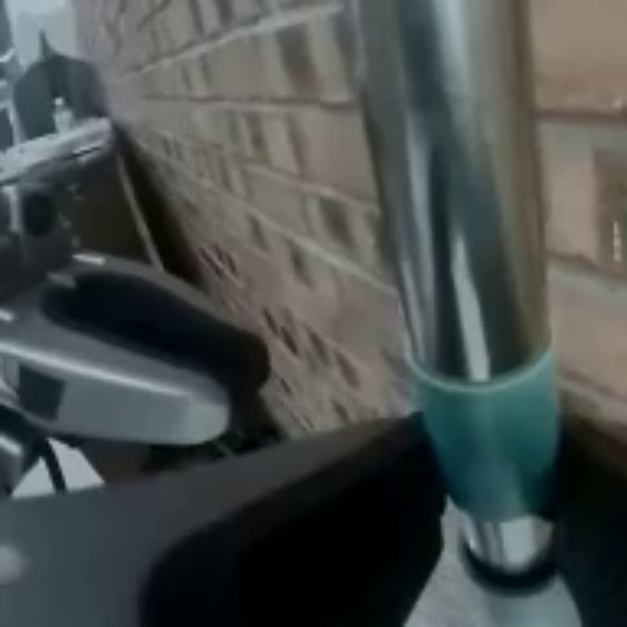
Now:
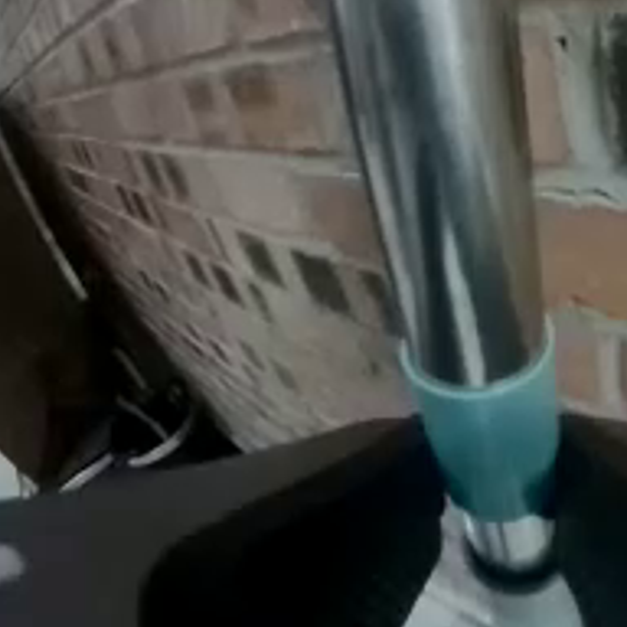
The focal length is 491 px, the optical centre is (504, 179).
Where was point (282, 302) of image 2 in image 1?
hidden
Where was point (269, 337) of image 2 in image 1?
hidden
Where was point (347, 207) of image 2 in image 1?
hidden
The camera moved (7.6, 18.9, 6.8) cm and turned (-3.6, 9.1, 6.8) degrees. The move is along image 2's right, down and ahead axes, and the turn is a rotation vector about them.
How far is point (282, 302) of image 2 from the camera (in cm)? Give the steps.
Same point in image 1: hidden, so can't triangulate
Depth ≈ 37.3 cm
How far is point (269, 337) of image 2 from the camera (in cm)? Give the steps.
Same point in image 1: hidden, so can't triangulate
Depth ≈ 44.9 cm
